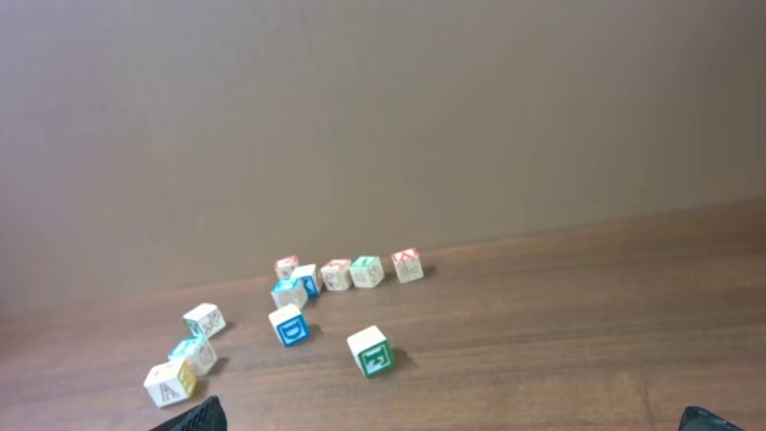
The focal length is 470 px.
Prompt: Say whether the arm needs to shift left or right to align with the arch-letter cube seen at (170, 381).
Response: left

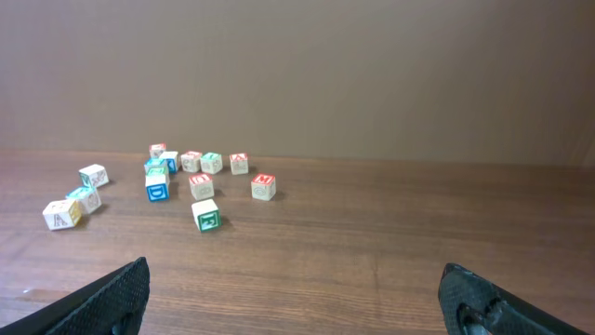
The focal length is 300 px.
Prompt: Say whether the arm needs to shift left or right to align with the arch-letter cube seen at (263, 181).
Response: left

